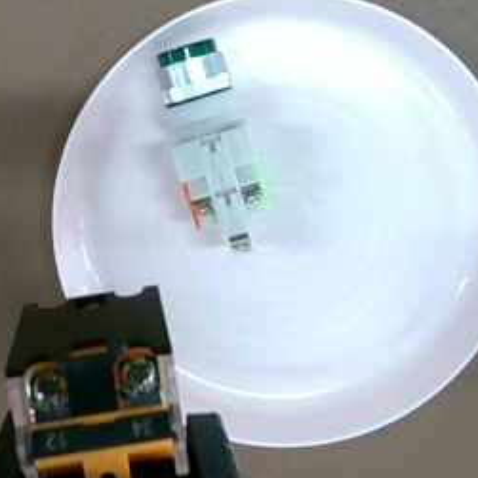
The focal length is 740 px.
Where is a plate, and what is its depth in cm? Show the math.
Pixel: (315, 336)
Edge pixels: (132, 48), (460, 371)
Size in pixels = √((460 - 132)² + (371 - 48)²) = 460 px
True size ≈ 18.5 cm
Depth = focal length × true size / size in pixels = 740 × 18.5 / 460 = 29.8 cm
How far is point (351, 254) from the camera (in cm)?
30.7
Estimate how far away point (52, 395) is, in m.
0.124
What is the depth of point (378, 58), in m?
0.288
